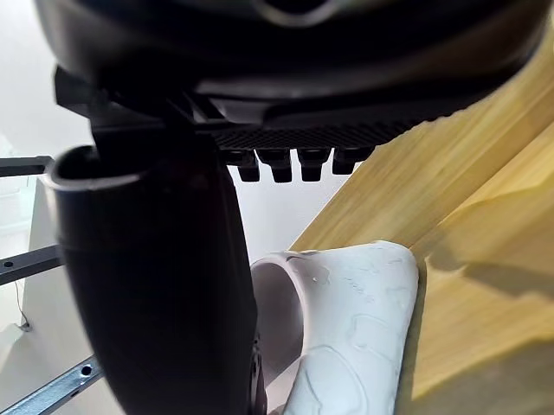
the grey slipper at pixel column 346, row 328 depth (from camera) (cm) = 9.9
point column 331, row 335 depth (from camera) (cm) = 9.6
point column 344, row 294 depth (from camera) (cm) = 10.7
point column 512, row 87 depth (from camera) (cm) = 12.4
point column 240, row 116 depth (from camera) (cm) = 5.4
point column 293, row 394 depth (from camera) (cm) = 8.7
